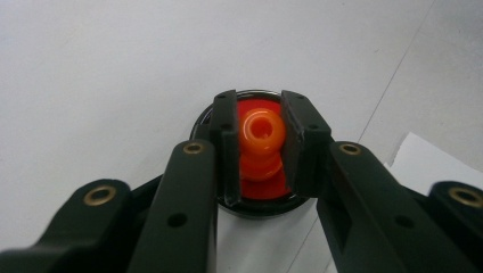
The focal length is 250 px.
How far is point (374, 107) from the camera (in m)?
0.15
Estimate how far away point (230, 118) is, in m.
0.08
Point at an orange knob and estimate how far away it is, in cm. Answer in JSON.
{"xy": [262, 127], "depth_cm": 10.3}
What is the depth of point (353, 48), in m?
0.17
